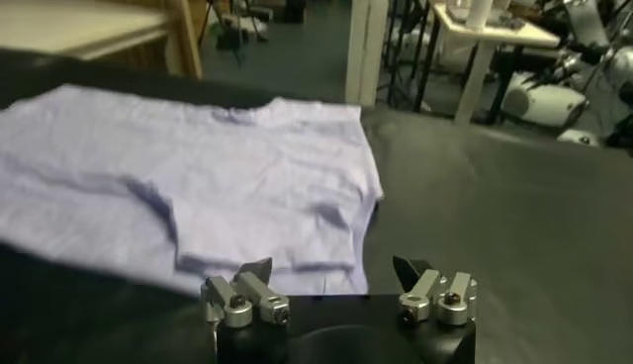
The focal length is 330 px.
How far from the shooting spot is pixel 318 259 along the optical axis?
294mm

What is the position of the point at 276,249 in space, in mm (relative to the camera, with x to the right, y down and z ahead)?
(-39, 58, 302)

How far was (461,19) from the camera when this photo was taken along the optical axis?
49.25 inches

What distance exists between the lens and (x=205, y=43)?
3.70 metres

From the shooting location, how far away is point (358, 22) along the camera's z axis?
1.06m

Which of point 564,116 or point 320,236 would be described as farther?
point 564,116

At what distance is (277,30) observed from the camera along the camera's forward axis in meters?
4.32

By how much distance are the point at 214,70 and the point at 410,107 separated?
1829 millimetres

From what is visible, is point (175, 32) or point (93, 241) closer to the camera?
point (93, 241)

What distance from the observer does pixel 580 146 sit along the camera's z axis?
1.640 ft

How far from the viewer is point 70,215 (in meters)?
0.32

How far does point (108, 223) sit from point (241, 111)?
0.28 metres

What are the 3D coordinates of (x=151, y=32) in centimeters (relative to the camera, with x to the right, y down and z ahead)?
(-55.5, -51.6, 107.6)

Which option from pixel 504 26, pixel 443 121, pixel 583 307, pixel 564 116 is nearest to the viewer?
pixel 583 307

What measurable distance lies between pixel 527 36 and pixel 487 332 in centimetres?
121.2

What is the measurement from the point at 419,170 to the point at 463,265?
0.505 ft

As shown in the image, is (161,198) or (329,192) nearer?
(161,198)

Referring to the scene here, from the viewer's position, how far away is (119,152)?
1.350ft

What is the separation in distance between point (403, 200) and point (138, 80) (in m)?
0.54

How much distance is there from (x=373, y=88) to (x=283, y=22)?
4.10 m

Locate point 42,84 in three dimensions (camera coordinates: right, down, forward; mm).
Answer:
(-495, -183, 577)

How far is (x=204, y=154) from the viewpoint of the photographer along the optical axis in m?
0.42

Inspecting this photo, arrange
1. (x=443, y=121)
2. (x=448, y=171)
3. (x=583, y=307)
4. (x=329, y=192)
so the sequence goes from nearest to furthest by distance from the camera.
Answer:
(x=583, y=307) < (x=329, y=192) < (x=448, y=171) < (x=443, y=121)
